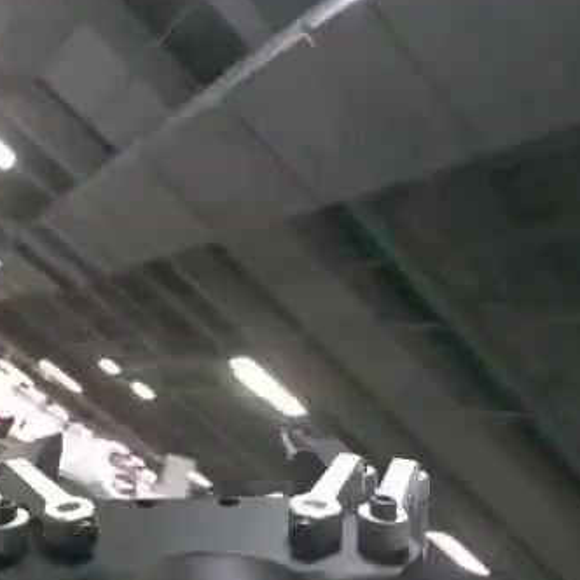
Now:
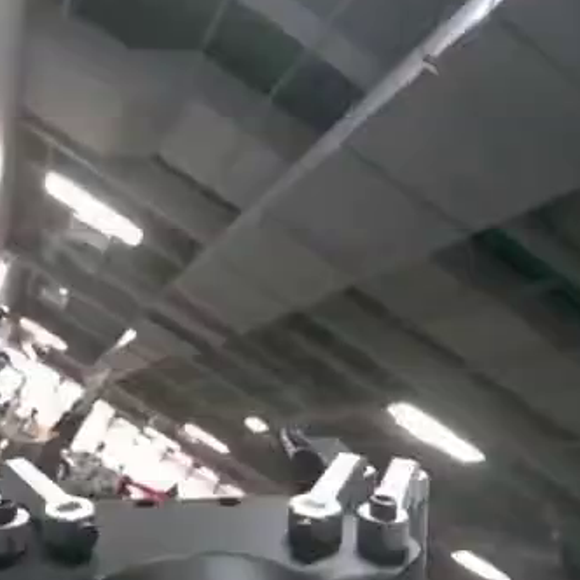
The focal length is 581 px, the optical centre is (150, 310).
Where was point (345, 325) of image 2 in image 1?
[201, 279]
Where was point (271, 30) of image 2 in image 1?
out of view
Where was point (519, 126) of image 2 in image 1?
[375, 111]
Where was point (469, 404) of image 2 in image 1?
[299, 364]
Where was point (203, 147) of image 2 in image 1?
[88, 78]
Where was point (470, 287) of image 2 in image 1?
[315, 257]
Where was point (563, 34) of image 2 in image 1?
[422, 30]
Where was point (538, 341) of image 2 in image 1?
[363, 314]
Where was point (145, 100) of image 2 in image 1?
[33, 14]
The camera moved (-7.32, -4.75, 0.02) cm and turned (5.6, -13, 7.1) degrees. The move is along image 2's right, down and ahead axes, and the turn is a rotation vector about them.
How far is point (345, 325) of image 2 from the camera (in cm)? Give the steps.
In image 1: (201, 279)
Lens distortion: small
Corrected for the turn = (201, 279) rotated by (-5.6, 13, -7.1) degrees = (338, 321)
Disparity in x = 338 - 345 = -7 px, too small to triangulate
Depth by eye ≈ 619.0 cm
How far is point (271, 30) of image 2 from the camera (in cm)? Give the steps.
In image 1: out of view, so can't triangulate
Depth by eye ≈ 412.8 cm
